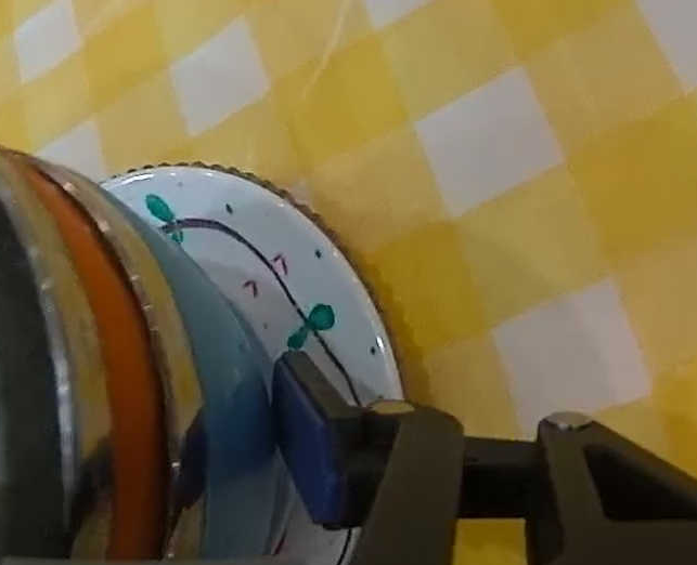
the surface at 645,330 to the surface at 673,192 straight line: 3.4 centimeters
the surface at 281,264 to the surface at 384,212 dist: 3.3 centimeters
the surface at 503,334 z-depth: 20.6 centimeters
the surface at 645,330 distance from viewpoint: 19.1 centimeters
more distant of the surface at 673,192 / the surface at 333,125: the surface at 333,125
